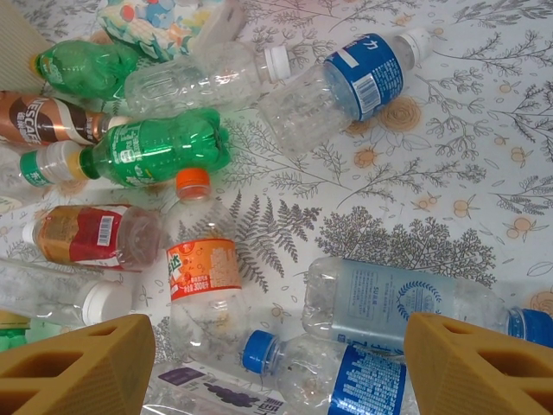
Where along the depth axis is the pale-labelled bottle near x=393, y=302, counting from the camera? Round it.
9in
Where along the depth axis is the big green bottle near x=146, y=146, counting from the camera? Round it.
12in
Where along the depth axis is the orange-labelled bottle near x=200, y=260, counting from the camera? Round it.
10in
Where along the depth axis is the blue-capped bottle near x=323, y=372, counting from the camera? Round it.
9in
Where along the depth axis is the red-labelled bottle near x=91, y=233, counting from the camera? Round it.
11in
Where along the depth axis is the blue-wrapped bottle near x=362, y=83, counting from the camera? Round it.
11in
